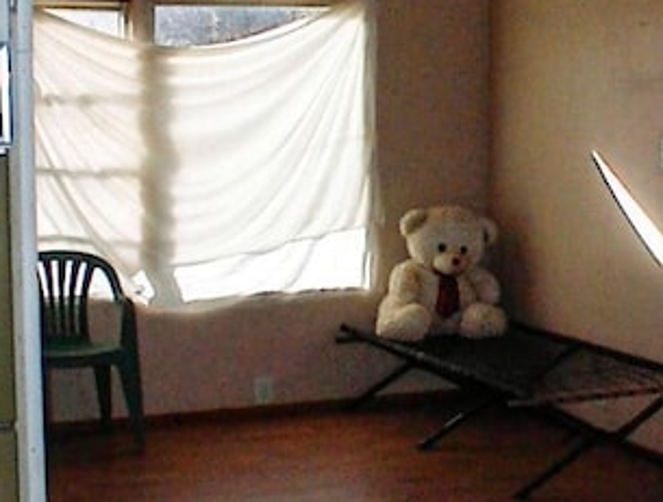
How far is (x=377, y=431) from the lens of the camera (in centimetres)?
644

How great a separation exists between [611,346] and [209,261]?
177 cm

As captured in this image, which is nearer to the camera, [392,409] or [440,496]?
[440,496]

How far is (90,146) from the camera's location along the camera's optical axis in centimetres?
633

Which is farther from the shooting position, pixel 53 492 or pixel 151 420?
pixel 151 420

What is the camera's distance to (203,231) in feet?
21.4

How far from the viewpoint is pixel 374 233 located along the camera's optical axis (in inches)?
269

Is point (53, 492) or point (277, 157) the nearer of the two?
point (53, 492)

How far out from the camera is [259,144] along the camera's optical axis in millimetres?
6551

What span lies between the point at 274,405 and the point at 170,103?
1.45m

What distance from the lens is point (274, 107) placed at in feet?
21.5

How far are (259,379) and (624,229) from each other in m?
1.80

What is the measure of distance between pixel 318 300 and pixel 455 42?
54.1 inches

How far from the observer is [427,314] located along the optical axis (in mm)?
6583

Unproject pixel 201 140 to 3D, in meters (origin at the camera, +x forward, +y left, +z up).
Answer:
(6.48, 0.56, 0.48)

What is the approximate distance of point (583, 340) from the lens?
253 inches

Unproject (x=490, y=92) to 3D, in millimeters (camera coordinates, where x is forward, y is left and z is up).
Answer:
(7091, -754, 755)

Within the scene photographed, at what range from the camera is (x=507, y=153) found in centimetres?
699

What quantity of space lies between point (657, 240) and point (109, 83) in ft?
7.72

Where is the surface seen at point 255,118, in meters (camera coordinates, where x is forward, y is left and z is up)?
(6.53, 0.33, 0.58)

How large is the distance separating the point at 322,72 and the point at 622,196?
1.47m
